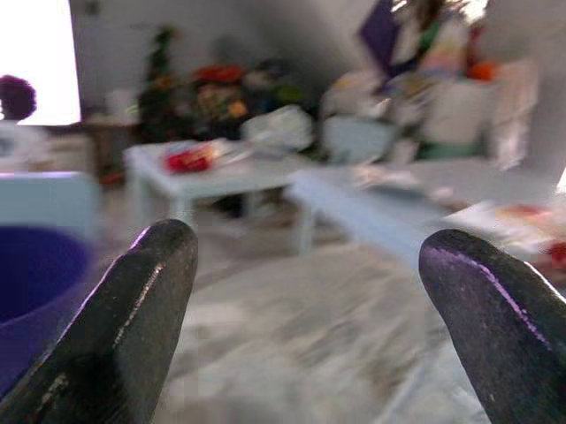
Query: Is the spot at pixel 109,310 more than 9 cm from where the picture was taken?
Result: no
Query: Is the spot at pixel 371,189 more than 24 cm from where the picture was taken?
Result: yes
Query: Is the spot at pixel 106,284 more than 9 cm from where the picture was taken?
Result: no
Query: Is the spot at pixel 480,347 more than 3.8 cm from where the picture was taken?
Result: yes
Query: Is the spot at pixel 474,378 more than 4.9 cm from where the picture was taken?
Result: yes
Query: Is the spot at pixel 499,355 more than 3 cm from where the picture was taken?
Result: yes
